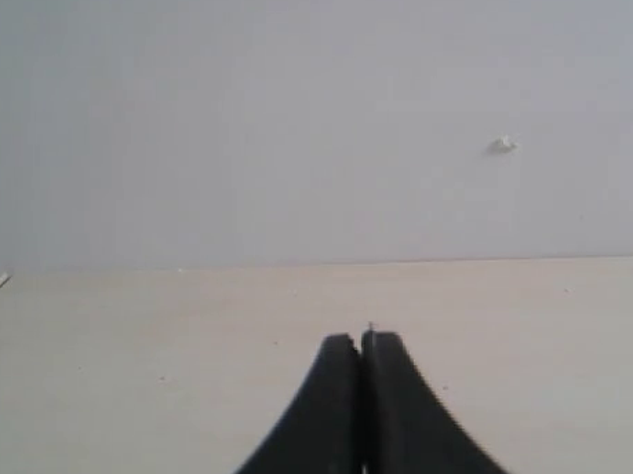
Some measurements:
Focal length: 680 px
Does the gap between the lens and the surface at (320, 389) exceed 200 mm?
no

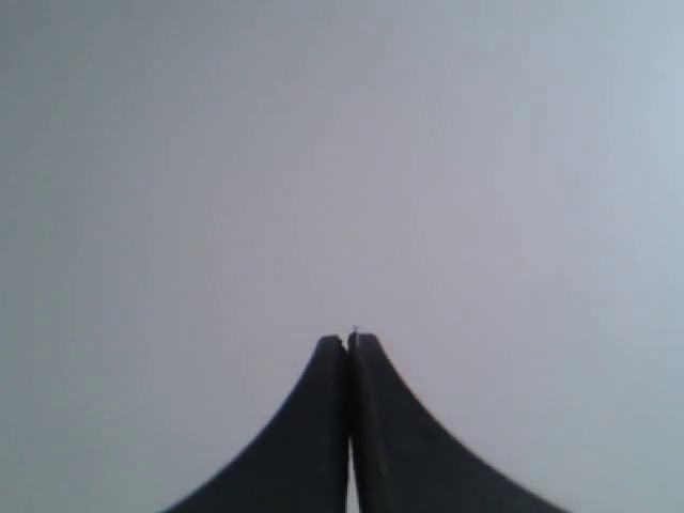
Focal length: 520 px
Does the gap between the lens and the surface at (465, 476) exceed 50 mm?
yes

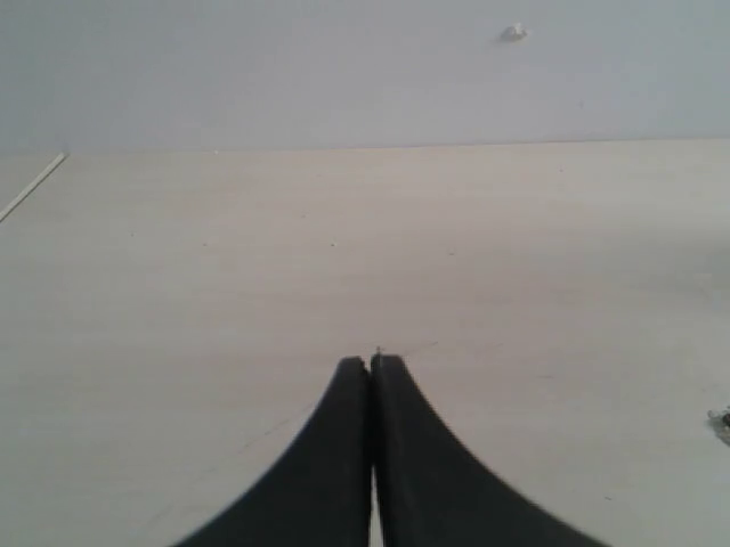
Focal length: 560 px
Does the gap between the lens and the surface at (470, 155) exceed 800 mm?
no

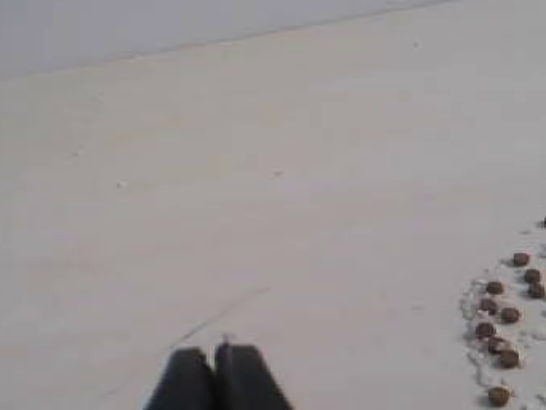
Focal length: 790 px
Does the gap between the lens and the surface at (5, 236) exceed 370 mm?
yes

